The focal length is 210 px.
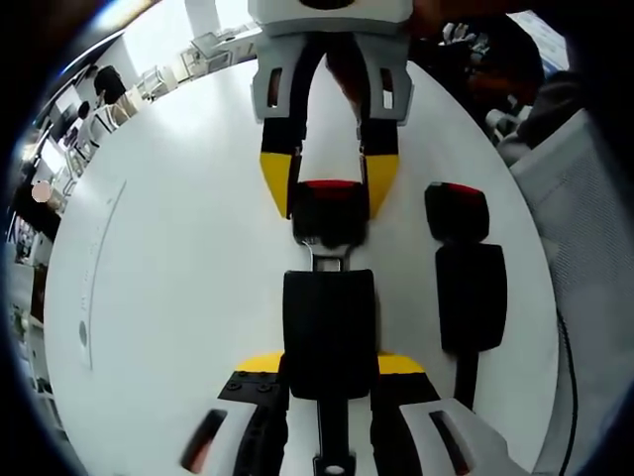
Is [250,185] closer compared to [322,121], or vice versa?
[250,185]

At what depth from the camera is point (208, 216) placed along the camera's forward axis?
0.154m

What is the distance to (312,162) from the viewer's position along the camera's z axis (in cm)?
17.2

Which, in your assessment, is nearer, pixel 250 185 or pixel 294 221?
pixel 294 221

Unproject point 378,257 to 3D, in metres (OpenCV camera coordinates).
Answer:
(0.035, 0.004, 0.141)

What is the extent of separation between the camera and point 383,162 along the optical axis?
118mm

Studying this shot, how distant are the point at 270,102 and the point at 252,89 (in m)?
0.016

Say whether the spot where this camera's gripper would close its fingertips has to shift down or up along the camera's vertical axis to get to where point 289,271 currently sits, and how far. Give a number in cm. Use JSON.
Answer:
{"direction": "up", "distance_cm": 4.8}

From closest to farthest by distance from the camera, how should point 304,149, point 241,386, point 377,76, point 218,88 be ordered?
point 241,386 < point 377,76 < point 304,149 < point 218,88

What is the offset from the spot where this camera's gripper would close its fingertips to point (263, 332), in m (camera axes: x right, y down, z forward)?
(-0.045, -0.007, 0.007)

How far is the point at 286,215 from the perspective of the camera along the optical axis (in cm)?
14.2

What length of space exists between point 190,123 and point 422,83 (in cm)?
38.5

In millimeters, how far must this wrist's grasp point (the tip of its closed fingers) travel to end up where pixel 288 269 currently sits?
60

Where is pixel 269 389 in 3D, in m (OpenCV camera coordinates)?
(-0.022, 0.052, 0.065)

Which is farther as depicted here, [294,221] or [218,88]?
[218,88]

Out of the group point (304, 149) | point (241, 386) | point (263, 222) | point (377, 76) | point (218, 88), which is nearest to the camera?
point (241, 386)

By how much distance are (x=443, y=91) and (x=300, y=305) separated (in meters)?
0.409

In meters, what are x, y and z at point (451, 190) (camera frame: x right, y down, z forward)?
(0.091, -0.045, 0.131)

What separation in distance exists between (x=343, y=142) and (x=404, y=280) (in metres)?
0.138

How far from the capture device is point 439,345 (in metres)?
0.118

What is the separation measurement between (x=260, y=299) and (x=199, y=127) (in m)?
0.249

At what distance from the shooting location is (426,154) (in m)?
0.180

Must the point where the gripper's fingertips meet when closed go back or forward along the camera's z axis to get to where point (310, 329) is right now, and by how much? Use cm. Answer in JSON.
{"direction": "back", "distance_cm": 1.9}

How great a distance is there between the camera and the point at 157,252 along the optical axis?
0.470 feet

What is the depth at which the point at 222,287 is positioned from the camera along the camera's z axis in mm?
133

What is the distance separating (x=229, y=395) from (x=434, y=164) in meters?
0.230

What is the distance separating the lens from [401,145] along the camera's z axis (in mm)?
183
